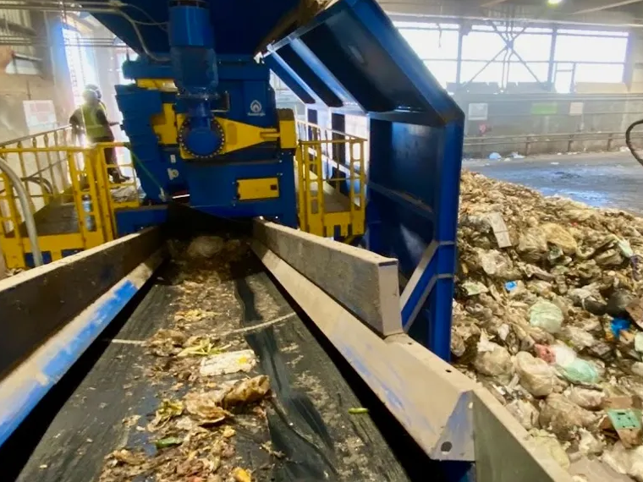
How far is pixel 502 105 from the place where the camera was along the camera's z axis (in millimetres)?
15277

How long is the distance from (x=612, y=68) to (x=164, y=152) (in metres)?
18.6

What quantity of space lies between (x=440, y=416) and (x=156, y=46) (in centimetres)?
365

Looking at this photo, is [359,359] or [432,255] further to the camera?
[432,255]

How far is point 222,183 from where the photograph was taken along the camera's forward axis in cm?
369

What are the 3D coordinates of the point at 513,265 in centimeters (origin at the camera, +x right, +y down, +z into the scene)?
(219, 28, 505)

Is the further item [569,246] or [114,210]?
[569,246]

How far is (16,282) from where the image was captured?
180 centimetres

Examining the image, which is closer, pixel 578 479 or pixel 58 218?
pixel 578 479

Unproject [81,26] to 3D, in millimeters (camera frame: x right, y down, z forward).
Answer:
(-6710, -6102, 14006)

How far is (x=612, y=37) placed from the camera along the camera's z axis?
52.2ft

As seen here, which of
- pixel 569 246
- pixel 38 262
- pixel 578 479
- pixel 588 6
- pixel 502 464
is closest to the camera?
pixel 502 464

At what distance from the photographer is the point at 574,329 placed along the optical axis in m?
4.14

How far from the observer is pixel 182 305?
2.71m

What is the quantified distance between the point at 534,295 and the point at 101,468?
171 inches

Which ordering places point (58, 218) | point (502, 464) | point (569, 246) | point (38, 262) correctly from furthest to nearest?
point (569, 246) > point (58, 218) > point (38, 262) > point (502, 464)

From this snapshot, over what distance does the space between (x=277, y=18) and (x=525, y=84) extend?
1480 centimetres

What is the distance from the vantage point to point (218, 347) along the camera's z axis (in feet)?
7.15

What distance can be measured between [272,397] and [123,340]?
91 cm

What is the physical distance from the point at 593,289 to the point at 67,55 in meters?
11.4

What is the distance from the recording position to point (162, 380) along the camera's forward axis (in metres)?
1.92

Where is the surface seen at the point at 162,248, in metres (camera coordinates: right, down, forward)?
(-1.19, 0.05, 3.70)

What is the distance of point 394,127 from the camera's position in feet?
13.1
